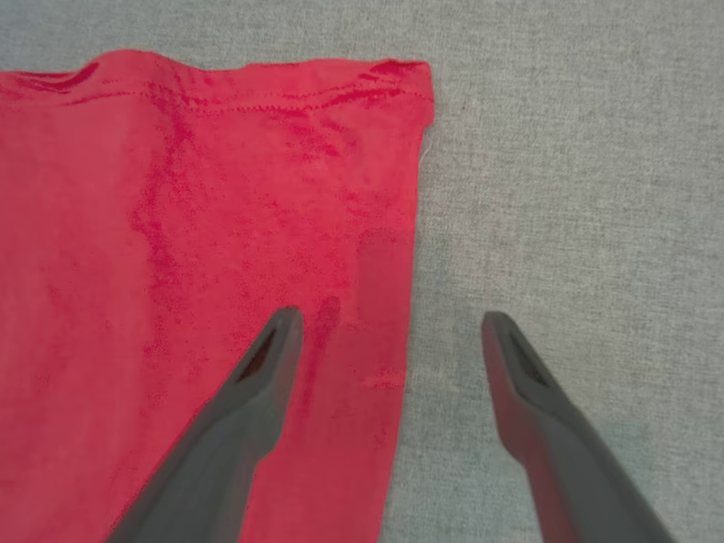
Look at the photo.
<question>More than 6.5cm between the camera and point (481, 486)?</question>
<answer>yep</answer>
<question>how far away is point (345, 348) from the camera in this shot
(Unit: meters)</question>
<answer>approx. 0.151m</answer>
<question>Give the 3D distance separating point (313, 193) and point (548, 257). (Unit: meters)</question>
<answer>approx. 0.081m</answer>
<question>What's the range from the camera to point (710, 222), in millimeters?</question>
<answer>approx. 140mm</answer>
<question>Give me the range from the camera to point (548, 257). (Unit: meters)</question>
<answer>approx. 0.145m</answer>
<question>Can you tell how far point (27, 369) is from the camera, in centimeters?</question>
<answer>approx. 15.3cm</answer>
